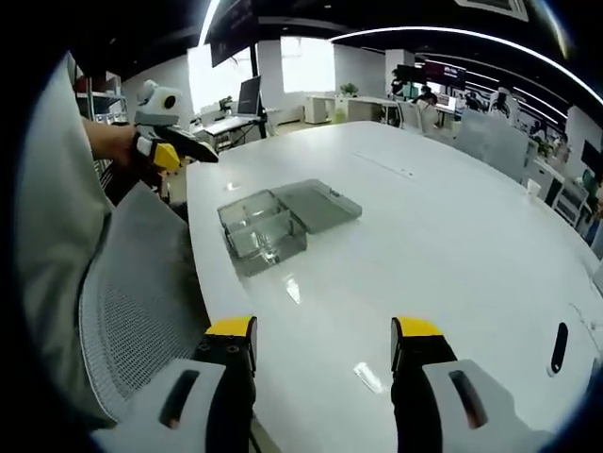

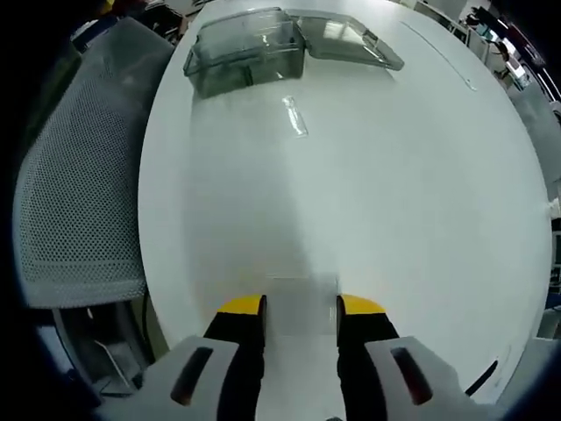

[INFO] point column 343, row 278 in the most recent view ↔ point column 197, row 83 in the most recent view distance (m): 0.215
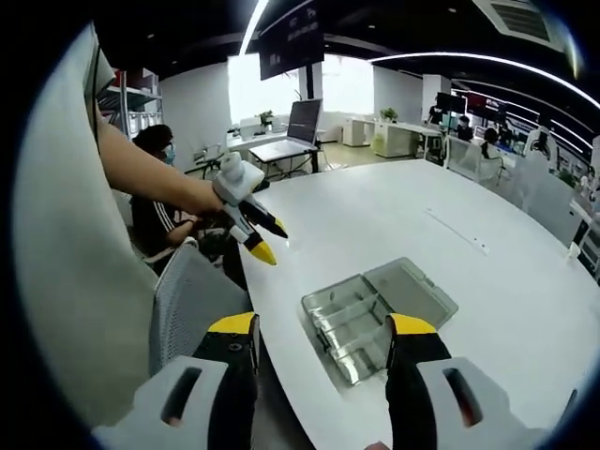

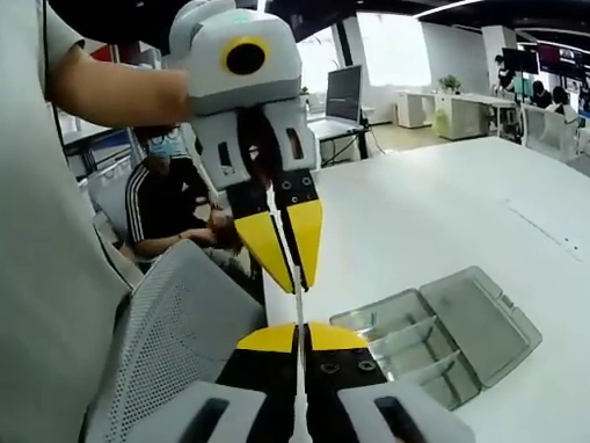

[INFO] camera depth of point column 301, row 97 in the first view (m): 4.394
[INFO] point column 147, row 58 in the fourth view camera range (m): 2.137
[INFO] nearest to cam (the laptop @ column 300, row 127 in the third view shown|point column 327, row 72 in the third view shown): laptop @ column 300, row 127 in the third view shown
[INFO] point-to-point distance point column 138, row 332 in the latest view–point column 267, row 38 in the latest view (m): 0.263
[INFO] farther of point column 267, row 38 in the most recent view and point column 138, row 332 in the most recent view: point column 138, row 332 in the most recent view
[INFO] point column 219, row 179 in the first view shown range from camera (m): 0.581
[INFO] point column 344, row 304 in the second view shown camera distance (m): 0.092
